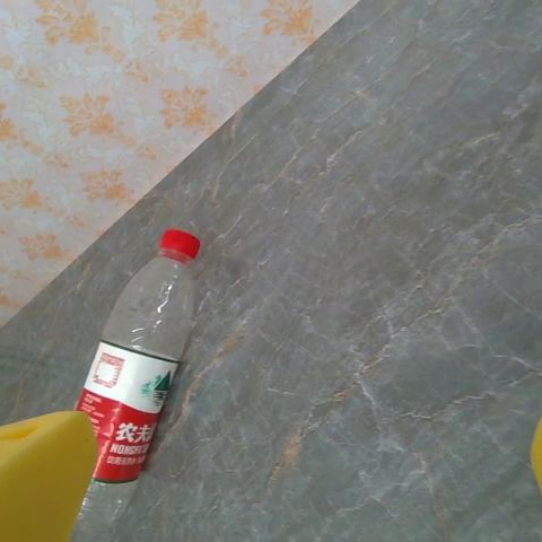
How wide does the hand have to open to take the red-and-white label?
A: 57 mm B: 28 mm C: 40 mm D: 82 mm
A
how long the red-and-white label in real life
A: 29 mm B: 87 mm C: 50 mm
B
